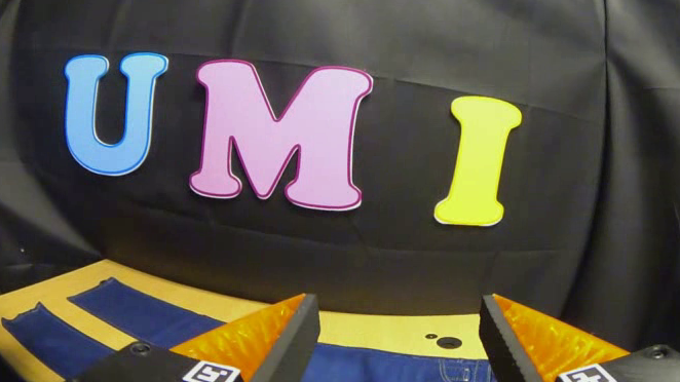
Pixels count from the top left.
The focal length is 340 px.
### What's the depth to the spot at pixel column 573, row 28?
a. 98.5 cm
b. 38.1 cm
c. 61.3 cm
a

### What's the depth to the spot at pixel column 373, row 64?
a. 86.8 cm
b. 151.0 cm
a

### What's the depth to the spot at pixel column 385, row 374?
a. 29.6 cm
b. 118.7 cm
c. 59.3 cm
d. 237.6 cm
c

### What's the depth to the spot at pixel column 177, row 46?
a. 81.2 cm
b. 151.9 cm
a

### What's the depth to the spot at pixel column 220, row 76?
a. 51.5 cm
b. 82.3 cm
b

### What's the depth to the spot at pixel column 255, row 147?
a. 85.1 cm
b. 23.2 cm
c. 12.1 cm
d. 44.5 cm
a

